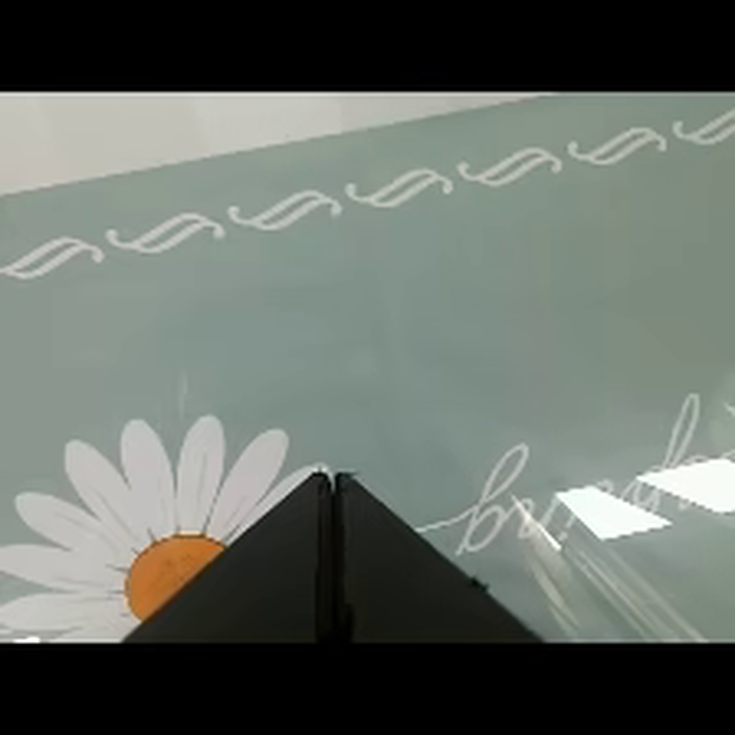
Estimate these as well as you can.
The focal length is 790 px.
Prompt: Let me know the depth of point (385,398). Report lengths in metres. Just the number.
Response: 0.262

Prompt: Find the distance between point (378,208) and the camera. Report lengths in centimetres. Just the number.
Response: 24.3

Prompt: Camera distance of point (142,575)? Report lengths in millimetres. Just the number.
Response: 263

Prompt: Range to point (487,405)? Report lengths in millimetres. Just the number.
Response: 270

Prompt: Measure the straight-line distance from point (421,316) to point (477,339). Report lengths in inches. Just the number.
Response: 0.8

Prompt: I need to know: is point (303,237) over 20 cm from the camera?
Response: Yes.

